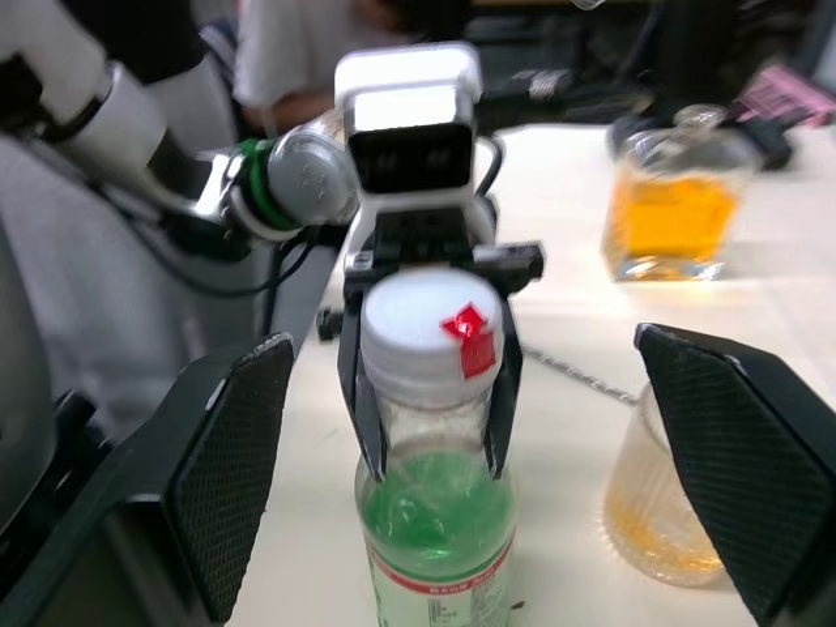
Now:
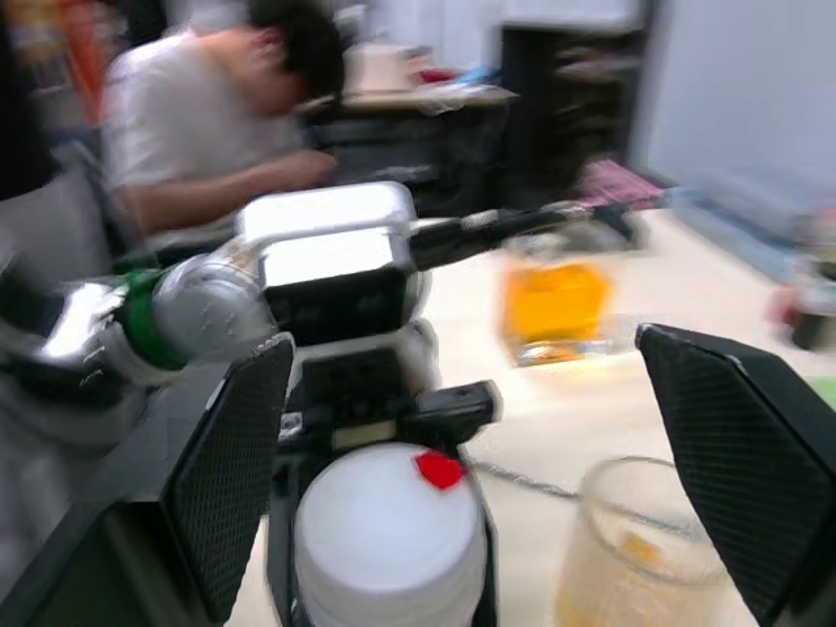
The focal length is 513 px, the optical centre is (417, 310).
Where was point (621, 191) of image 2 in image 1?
[788, 105]
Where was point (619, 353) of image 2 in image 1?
[731, 279]
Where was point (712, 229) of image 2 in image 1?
out of view
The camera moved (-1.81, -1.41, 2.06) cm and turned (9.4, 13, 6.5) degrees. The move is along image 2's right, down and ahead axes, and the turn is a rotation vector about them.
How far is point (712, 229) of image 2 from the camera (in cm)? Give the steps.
Match in image 1: out of view, so can't triangulate
Estimated depth ≈ 69.9 cm
